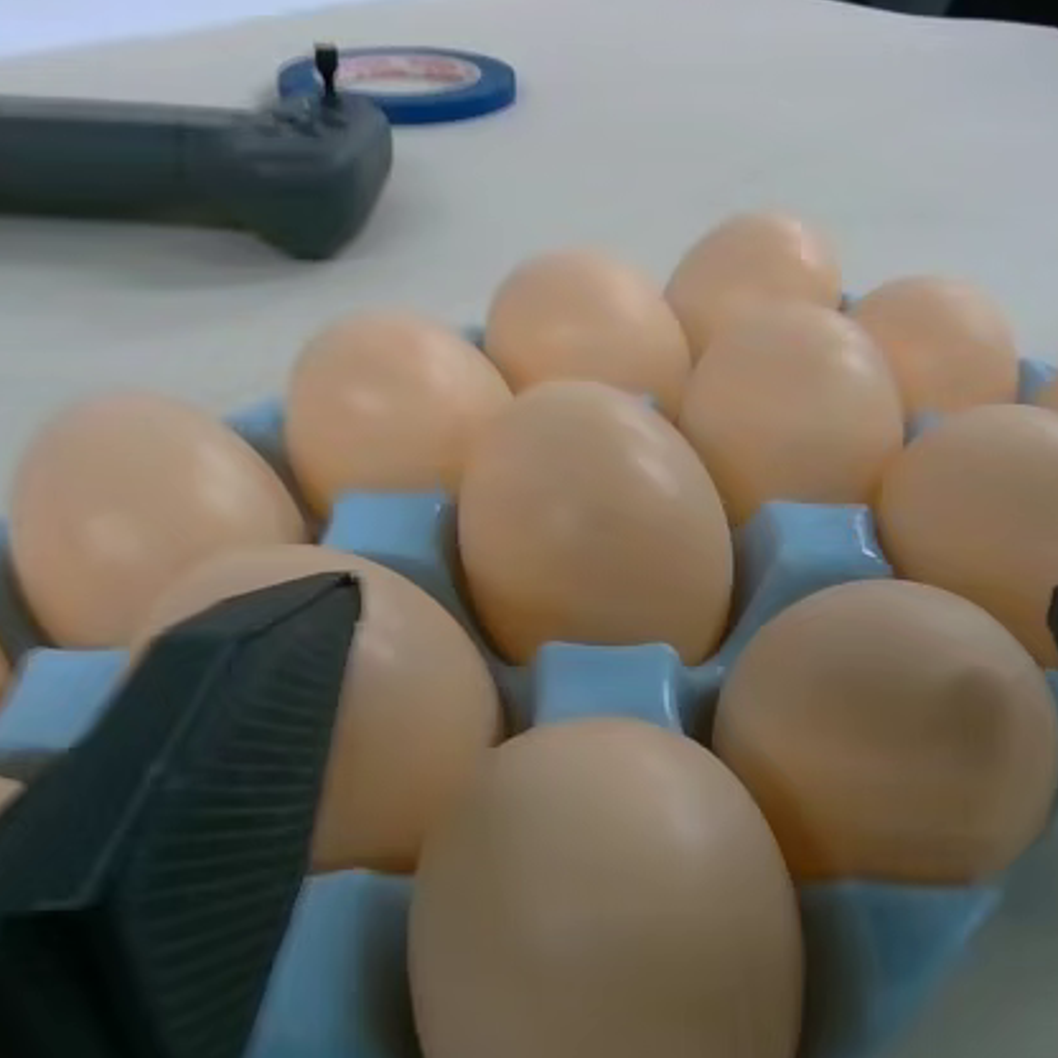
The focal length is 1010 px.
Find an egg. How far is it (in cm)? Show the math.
Pixel: (606, 932)
Endpoints: (410, 937), (799, 937)
Span in the image = 799 − 410 = 389 px
Actual span ≈ 3.6 cm
Distance from the camera = focal length × actual span / span in the image = 1010 × 3.6 / 389 = 9.3 cm
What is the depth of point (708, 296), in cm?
20.9
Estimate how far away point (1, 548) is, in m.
0.150
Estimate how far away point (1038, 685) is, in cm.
11.3
